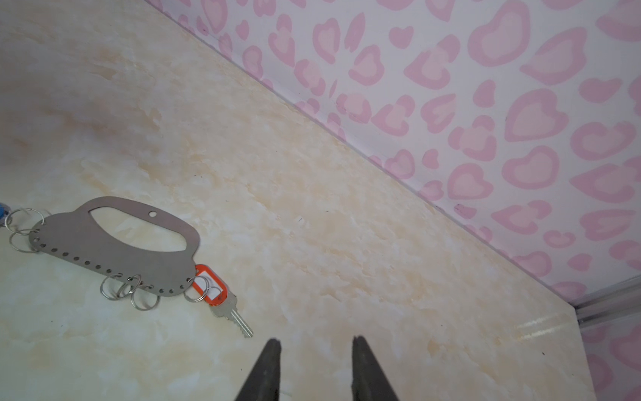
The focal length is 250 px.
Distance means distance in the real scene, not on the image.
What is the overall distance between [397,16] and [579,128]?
29.9cm

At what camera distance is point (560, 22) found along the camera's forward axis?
0.325 m

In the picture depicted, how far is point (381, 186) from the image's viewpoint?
46.7 centimetres

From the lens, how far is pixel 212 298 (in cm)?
25.3

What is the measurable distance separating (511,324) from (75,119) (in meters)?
0.658

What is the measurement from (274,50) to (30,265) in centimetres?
48.2

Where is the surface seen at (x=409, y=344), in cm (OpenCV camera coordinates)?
(10.6, 16.0, 30.1)

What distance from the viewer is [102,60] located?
0.407 m

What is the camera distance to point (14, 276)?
21.0 cm

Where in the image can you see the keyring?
[111, 241]

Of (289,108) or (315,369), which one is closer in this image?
(315,369)

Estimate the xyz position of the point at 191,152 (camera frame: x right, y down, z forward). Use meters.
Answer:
(-0.184, -0.063, 0.359)

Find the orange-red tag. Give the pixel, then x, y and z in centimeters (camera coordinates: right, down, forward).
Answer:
[212, 293], at (-11.0, 8.9, 25.7)

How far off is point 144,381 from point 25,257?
0.500 feet

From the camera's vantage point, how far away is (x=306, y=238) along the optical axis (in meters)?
0.341

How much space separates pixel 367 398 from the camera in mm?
67

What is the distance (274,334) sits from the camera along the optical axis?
0.839ft

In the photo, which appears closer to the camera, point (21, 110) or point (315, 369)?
point (315, 369)

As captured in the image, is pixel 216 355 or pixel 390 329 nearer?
pixel 216 355
